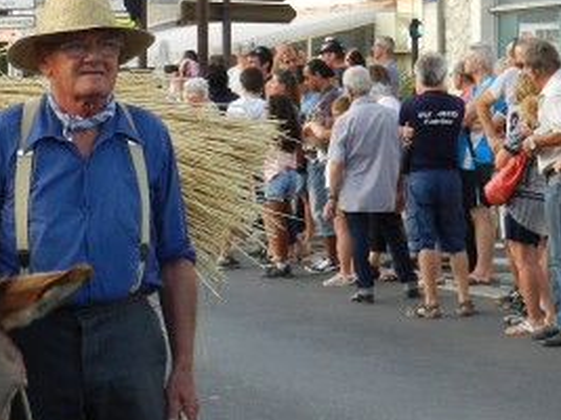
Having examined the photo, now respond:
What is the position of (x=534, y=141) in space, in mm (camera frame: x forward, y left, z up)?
(13248, -1654, 446)

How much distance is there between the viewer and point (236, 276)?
18509 millimetres

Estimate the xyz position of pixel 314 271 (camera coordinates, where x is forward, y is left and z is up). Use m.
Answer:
(18.96, -0.31, -0.58)

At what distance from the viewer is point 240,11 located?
21648 mm

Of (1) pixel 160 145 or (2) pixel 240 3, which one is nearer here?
(1) pixel 160 145

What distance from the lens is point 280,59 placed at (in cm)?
2101

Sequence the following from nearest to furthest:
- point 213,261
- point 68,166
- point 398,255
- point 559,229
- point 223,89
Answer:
point 68,166 → point 213,261 → point 559,229 → point 398,255 → point 223,89

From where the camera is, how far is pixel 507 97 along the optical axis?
15.7 metres

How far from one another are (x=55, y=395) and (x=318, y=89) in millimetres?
13816

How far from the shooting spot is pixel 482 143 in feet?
53.6

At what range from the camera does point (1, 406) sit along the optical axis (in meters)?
4.75

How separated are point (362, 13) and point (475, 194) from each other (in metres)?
29.4

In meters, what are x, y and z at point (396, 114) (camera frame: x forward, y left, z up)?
(16.92, -0.96, 0.80)

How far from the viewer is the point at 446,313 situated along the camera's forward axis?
50.5ft

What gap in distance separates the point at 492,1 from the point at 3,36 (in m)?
15.9

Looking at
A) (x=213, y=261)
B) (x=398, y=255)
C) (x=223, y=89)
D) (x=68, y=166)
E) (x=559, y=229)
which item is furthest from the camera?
(x=223, y=89)

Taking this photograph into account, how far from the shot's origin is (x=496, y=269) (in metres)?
18.3

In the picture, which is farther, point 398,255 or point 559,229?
point 398,255

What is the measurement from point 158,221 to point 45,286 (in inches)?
25.6

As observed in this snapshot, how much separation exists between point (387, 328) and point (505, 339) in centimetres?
104

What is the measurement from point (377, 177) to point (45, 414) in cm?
1128

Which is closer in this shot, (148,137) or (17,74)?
(148,137)

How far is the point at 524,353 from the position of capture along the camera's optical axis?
13.1 metres
